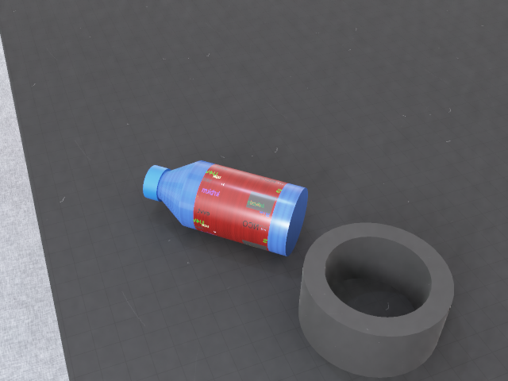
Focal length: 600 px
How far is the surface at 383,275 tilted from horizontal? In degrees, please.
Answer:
90°
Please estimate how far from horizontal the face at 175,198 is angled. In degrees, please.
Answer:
68°
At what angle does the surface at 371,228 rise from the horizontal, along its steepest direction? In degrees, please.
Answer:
0°
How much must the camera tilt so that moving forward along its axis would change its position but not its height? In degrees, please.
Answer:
41°
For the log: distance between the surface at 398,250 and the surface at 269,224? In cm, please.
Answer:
10.1cm
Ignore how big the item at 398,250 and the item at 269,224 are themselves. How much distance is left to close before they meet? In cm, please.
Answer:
2.4cm
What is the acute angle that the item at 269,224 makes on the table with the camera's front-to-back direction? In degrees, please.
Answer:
70°
